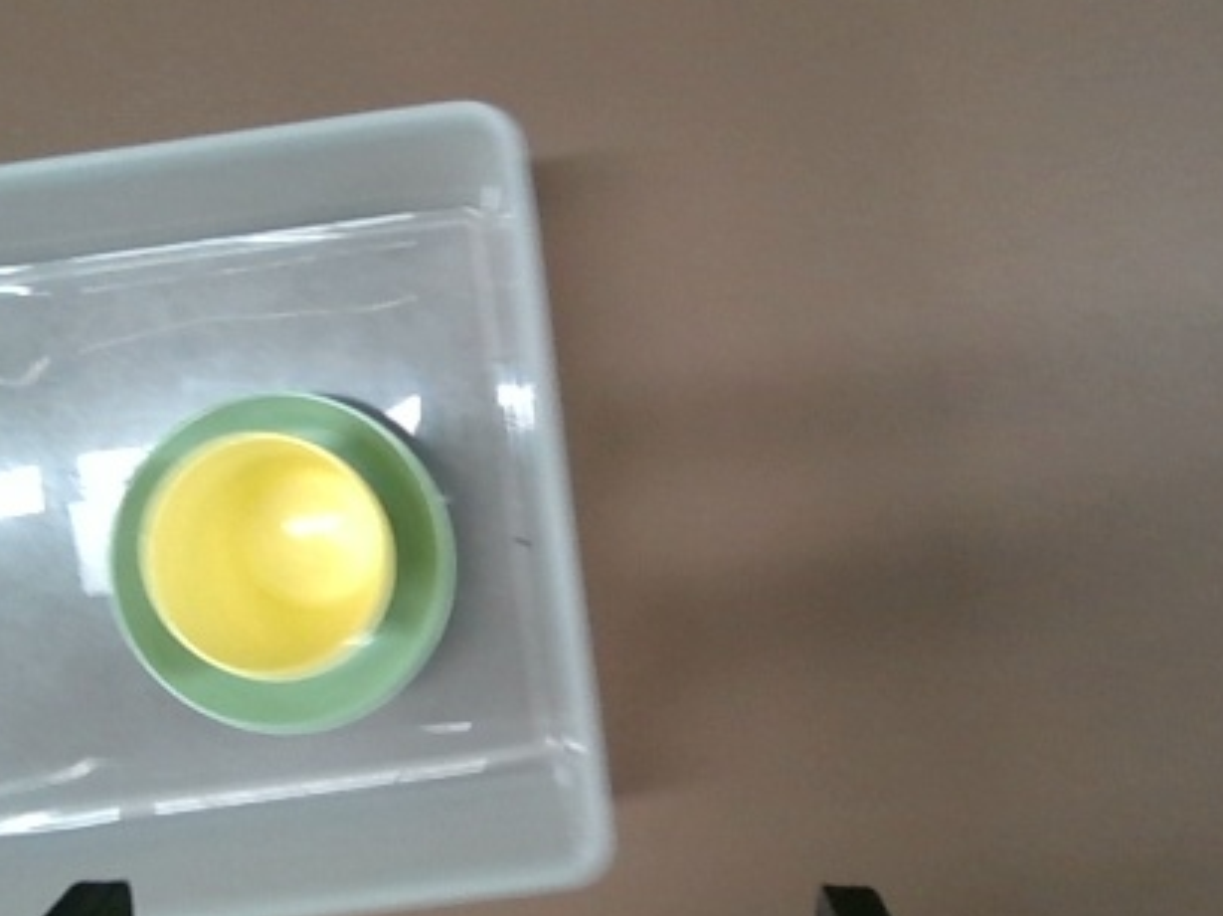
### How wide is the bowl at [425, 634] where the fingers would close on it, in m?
0.116 m.

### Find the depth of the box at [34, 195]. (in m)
0.361 m.

